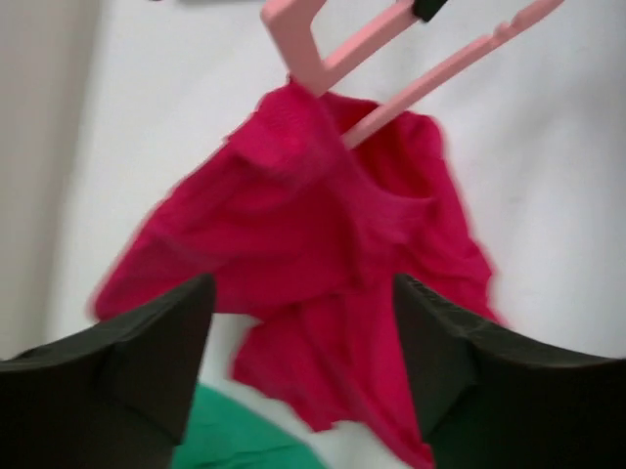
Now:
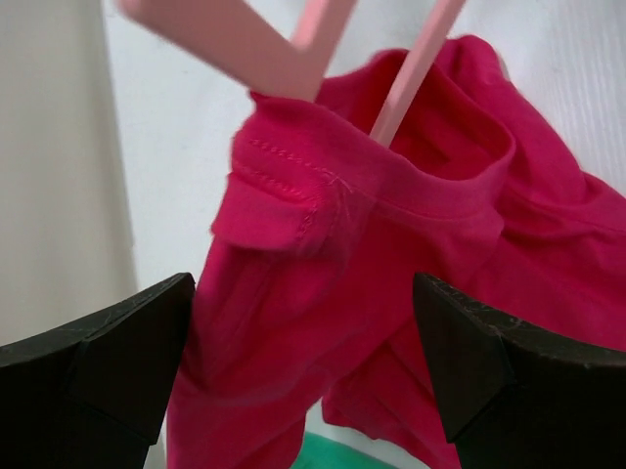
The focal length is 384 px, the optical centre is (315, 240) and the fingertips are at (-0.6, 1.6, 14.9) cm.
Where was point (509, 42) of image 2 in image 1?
[457, 137]
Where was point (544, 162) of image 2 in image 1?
[449, 222]
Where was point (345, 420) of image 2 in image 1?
[249, 378]
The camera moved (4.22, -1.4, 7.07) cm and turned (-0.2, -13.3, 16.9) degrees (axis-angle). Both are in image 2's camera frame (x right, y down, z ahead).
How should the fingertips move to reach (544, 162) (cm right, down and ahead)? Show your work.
Same point in image 1: (449, 222)
Lens distortion: small
With the camera's turn undone = (449, 222) rotated by (0.2, 13.3, -16.9) degrees = (545, 162)
Parallax in x = 545 - 544 = 1 px, too small to triangulate
Estimated depth ≈ 23.8 cm
Right of the camera = (x - centre x) * depth / focal length = (544 - 315) * 23.8 / 384 = 14.2 cm
Down from the camera = (y - centre y) * depth / focal length = (162 - 240) * 23.8 / 384 = -4.8 cm
From the fingertips = (right, down, depth) - fingertips = (14.2, -4.8, 23.8) - (-0.6, 1.6, 14.9) = (14.8, -6.4, 8.9) cm
Is that point where the fingertips would close? no
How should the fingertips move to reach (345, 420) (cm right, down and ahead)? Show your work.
Same point in image 1: (249, 378)
Lens distortion: small
With the camera's turn undone = (249, 378) rotated by (0.2, 13.3, -16.9) degrees = (380, 377)
Parallax in y = 377 - 420 = -43 px
Pixels from centre = 377 - 240 = 137 px
Depth = (focal length * move down - pixels from centre * move ahead) / parallax = (384 * (-1.4) - 137 * 7.07) / (-43) = (-537.6 - 968.59) / (-43) = -1506.19 / (-43) = 35.0 cm
Right of the camera ≈ 2.8 cm
Down from the camera ≈ 16.7 cm
From the fingertips = (right, down, depth) - fingertips = (2.8, 16.7, 35.0) - (-0.6, 1.6, 14.9) = (3.4, 15.1, 20.1) cm
Is that point where the fingertips would close? no
